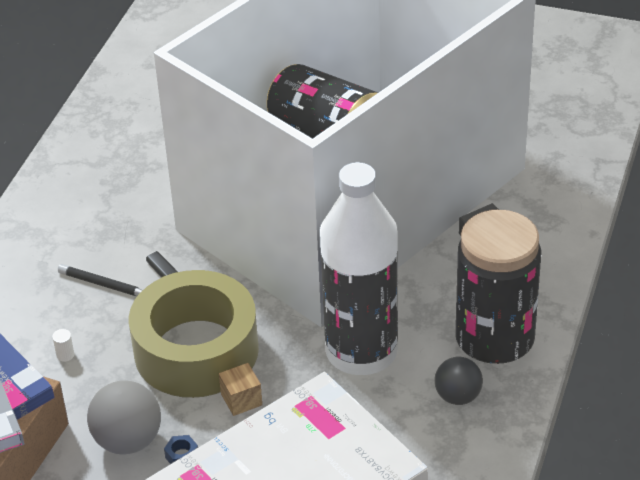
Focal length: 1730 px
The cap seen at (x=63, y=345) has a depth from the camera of 1.58 metres.
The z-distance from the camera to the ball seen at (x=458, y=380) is 1.51 metres.
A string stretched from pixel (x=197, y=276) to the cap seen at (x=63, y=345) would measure 0.14 metres.
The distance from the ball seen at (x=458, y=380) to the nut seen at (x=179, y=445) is 0.25 metres.
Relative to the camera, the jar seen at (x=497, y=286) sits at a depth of 1.49 metres.
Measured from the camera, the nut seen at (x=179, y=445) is 1.51 metres away.
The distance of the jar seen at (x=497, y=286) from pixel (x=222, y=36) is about 0.36 metres.
